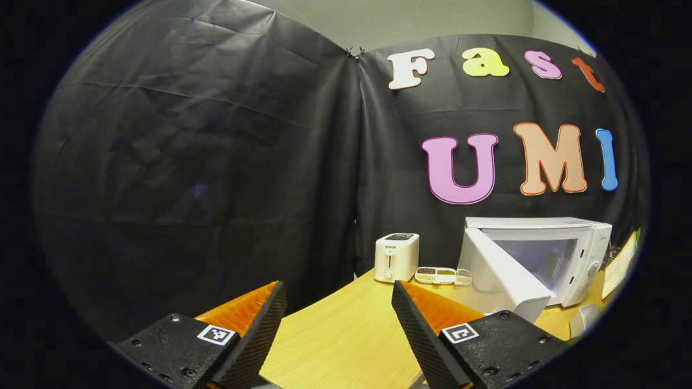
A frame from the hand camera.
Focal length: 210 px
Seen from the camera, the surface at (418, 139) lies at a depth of 817 mm.
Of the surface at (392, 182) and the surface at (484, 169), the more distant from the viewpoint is the surface at (392, 182).
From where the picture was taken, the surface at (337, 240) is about 823 mm away.
